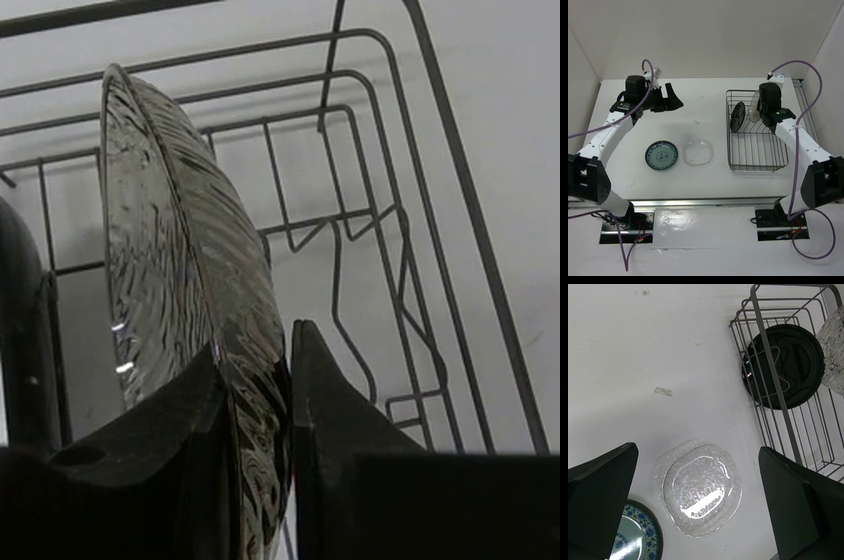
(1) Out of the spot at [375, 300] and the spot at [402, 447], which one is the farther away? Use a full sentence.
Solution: From the camera's viewpoint, the farther of the spot at [375, 300] and the spot at [402, 447] is the spot at [375, 300].
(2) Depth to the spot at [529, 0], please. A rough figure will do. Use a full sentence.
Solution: The depth of the spot at [529, 0] is 15 in.
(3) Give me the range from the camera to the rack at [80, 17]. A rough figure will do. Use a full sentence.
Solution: The rack at [80, 17] lies at roughly 10 in from the camera.
